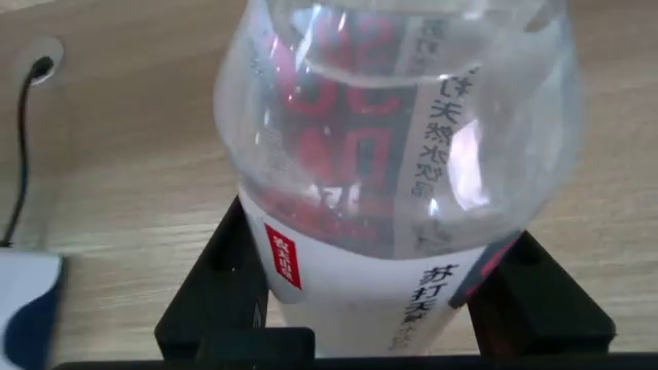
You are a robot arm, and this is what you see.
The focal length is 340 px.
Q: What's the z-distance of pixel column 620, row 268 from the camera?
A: roughly 19.7 cm
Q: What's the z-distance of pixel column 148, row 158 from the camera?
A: roughly 27.8 cm
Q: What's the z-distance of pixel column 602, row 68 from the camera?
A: roughly 24.1 cm
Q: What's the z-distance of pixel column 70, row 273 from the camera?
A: roughly 25.2 cm
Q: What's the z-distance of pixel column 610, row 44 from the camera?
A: roughly 24.7 cm
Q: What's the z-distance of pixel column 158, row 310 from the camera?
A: roughly 23.2 cm
